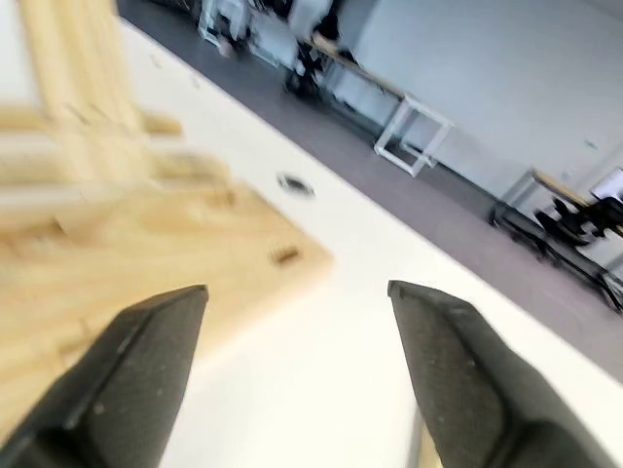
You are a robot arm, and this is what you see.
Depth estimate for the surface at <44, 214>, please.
20.7 cm
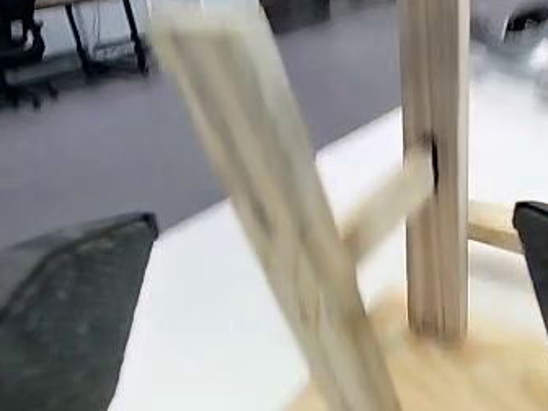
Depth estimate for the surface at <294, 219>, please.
16.2 cm
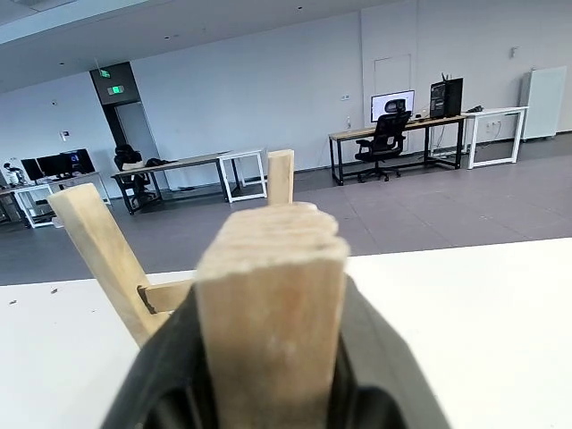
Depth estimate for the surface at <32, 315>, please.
45.9 cm
